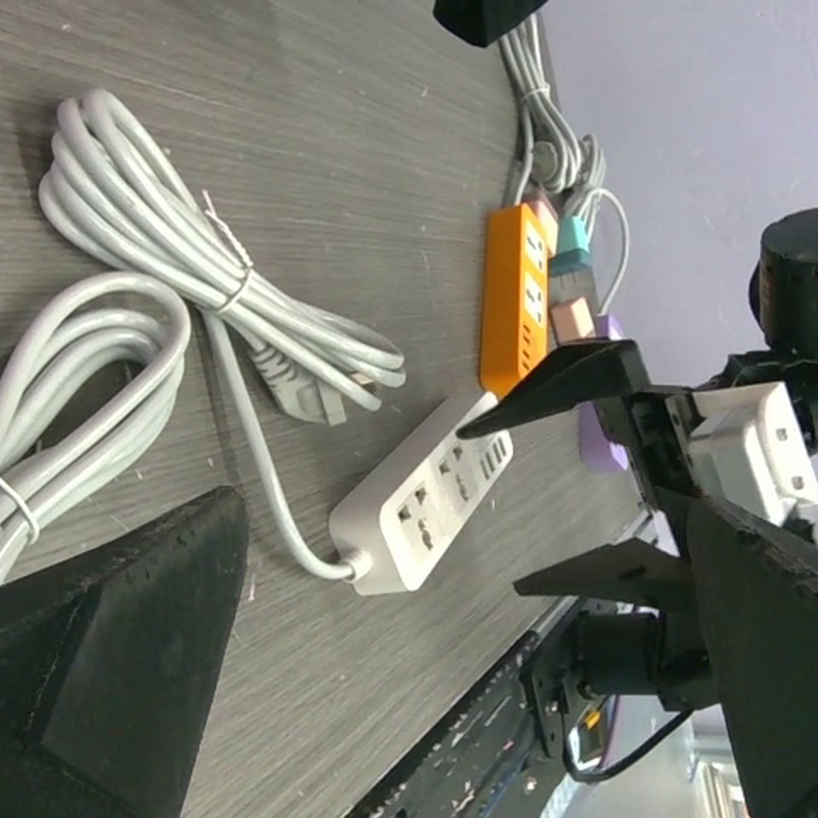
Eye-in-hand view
[request] To touch the orange socket @ x=515, y=297, would the camera have to travel farther than the white power strip @ x=404, y=512 is from it?
[reply] yes
[request] With pixel rows counted downward from the top edge, which has the smaller row number, the white power strip @ x=404, y=512 or the orange socket @ x=515, y=297?
[reply] the orange socket
